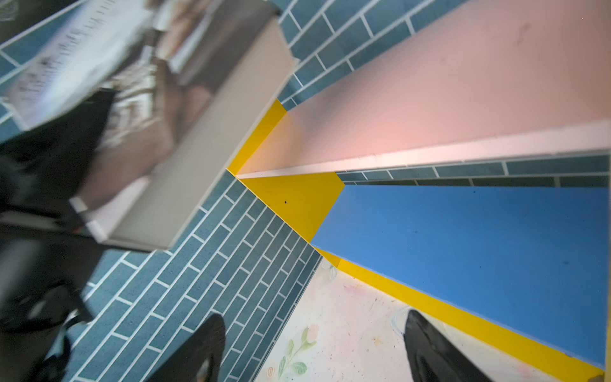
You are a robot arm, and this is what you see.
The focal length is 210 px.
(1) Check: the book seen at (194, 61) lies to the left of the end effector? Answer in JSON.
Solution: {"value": true}
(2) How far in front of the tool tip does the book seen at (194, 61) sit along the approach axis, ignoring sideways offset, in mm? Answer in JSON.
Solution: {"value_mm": 87}
